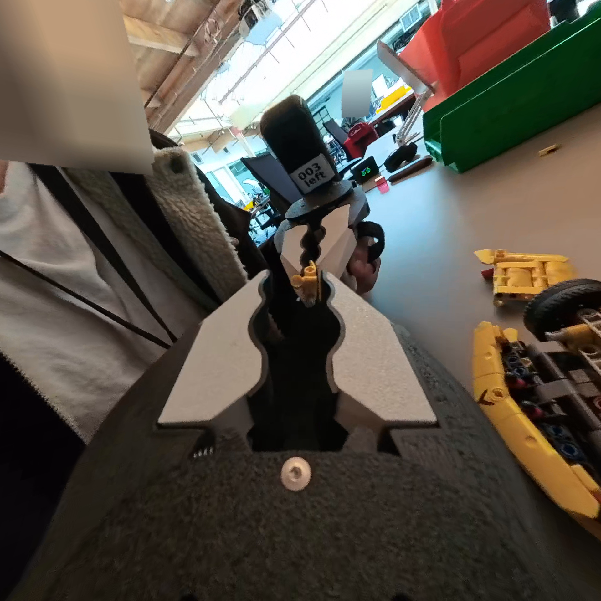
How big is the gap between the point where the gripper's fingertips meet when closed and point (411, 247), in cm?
26.7

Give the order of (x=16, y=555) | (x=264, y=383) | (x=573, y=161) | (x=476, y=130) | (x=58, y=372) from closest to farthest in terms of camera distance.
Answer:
(x=264, y=383), (x=16, y=555), (x=58, y=372), (x=573, y=161), (x=476, y=130)

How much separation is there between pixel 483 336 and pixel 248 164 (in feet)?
3.75

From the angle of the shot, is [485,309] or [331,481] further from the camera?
[485,309]

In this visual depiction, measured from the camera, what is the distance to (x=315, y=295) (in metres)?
0.16

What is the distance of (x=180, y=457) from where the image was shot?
0.183 feet

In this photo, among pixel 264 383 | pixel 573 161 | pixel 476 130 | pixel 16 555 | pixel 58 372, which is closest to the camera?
pixel 264 383

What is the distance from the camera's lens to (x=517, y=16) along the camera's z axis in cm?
70.5

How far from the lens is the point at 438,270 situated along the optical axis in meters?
0.28

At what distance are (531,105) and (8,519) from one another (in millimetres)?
704

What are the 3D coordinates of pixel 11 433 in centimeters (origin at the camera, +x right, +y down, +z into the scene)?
(-18.2, 8.4, 15.9)

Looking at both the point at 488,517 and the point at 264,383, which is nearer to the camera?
the point at 488,517

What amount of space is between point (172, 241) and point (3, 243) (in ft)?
0.40

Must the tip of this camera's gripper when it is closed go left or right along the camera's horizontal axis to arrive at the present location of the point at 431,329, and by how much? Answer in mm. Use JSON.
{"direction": "right", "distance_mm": 119}

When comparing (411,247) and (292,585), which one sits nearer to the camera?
(292,585)

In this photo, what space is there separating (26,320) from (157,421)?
0.22 m

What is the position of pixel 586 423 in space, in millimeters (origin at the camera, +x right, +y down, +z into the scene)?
(118, 51, 104)

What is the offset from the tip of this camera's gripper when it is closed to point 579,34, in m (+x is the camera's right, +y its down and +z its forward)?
(0.360, -0.328, 0.173)

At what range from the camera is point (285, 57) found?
16.325 ft

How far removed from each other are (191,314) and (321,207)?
0.19m

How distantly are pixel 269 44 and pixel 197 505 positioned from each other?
668.0cm

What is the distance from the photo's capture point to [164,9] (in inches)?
138.72

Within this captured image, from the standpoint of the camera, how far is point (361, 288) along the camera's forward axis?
0.27 metres

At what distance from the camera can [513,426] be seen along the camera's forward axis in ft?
0.37

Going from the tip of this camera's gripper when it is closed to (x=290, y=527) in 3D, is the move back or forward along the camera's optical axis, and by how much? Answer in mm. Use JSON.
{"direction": "back", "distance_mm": 109}

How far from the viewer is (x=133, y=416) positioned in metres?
0.06

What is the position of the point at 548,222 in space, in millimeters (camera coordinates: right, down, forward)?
(243, -77, 247)
